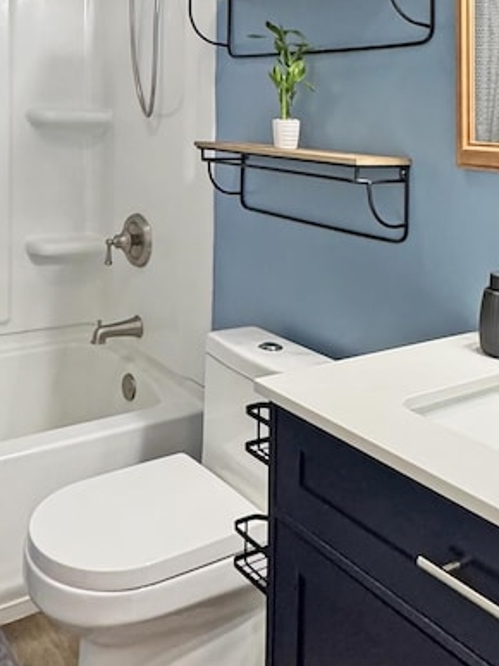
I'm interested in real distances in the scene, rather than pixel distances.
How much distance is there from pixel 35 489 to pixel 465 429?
1.26 metres

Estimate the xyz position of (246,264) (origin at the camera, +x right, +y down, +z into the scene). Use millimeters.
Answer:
(-6, -188, 2117)

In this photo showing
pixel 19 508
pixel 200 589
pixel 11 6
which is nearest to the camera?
pixel 200 589

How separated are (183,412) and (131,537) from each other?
65cm

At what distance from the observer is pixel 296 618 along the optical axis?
1.17 meters

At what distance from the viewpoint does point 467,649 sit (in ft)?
2.91

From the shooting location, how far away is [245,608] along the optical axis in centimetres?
174

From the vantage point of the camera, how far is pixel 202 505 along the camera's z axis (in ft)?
5.73

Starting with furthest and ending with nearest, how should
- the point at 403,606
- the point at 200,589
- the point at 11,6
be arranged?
the point at 11,6 → the point at 200,589 → the point at 403,606

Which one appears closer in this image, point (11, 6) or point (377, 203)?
point (377, 203)

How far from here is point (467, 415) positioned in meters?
1.23

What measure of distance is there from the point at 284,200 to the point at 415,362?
78 centimetres

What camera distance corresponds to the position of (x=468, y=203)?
1.47m

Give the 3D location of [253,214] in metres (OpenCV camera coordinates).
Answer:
(0.01, -0.32, 2.07)

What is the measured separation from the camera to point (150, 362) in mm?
2583

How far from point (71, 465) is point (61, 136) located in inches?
46.9

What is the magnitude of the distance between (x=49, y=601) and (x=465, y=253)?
3.34 feet

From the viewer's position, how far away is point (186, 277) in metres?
2.37

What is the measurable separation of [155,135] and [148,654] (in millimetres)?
1477

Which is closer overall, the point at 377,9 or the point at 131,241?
the point at 377,9

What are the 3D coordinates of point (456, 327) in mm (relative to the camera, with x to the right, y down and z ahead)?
(401, -14, 1541)

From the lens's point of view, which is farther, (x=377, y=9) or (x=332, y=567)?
(x=377, y=9)

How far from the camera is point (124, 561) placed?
5.08 ft
